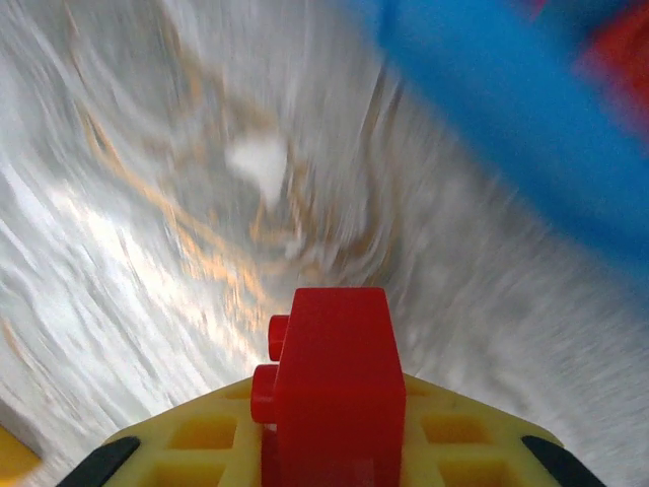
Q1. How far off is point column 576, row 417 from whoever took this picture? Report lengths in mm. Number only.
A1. 145

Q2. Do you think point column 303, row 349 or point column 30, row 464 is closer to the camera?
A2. point column 303, row 349

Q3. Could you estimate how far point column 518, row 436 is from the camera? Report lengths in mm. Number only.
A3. 62

